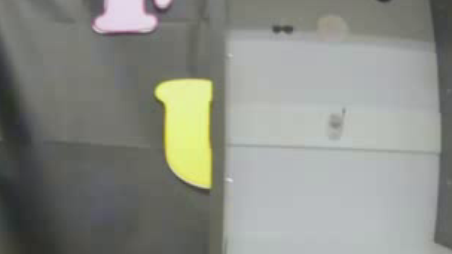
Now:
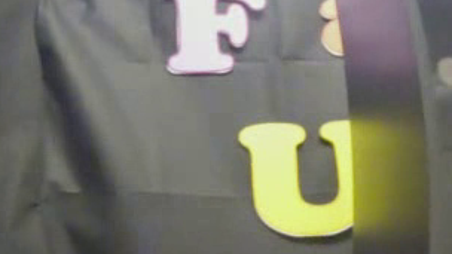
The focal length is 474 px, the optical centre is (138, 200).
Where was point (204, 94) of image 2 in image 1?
[126, 51]
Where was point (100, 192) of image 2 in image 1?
[20, 141]
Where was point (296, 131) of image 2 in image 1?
[211, 86]
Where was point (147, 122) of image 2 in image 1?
[69, 78]
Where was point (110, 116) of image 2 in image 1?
[36, 72]
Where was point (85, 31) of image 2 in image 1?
out of view
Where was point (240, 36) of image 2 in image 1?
out of view
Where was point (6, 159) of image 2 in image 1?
out of view
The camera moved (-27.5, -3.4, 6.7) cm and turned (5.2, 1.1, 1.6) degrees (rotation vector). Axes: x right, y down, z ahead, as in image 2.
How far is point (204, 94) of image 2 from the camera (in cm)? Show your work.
Same point in image 1: (126, 51)
Lens distortion: too large to triangulate
Estimated depth ≈ 136.7 cm
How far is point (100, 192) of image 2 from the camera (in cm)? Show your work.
Same point in image 1: (20, 141)
Lens distortion: too large to triangulate
Estimated depth ≈ 132.5 cm
